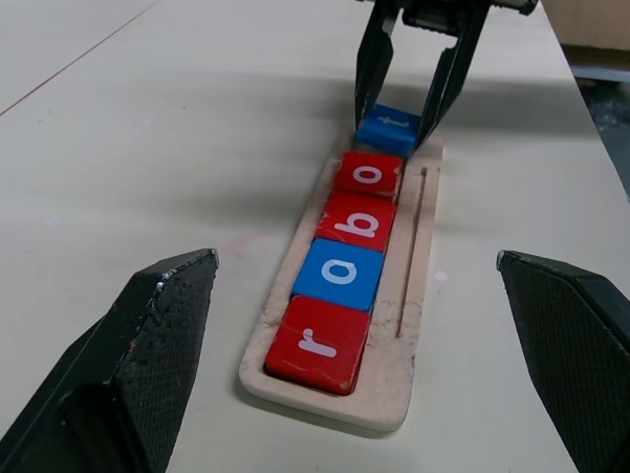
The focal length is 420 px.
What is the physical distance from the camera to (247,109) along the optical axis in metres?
0.276

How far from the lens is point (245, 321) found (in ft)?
0.547

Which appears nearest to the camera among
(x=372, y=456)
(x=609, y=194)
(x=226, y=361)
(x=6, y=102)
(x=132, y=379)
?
(x=132, y=379)

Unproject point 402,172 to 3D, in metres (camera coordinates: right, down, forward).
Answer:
(0.048, -0.035, 0.226)

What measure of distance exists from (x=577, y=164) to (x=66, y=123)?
1.040 ft

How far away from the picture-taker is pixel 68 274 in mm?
182

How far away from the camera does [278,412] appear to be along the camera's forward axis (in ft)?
0.466

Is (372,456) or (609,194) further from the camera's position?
(609,194)

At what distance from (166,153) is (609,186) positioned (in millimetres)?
252

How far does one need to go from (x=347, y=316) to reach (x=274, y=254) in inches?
2.00

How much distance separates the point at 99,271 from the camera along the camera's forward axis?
183mm

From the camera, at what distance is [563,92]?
0.301m

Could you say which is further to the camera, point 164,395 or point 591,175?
point 591,175

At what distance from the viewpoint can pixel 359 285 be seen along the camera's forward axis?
0.167m

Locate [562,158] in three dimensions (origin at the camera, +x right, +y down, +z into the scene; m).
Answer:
(0.147, -0.046, 0.242)

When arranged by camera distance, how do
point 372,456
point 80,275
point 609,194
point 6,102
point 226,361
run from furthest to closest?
point 6,102
point 609,194
point 80,275
point 226,361
point 372,456

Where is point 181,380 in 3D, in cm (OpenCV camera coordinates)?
(-2.5, 2.7, 7.9)

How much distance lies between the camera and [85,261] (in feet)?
0.613

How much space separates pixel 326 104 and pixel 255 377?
7.72 inches

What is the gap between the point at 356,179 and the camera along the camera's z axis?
0.212m

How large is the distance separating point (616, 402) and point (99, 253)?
194 mm

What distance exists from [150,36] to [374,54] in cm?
24.2
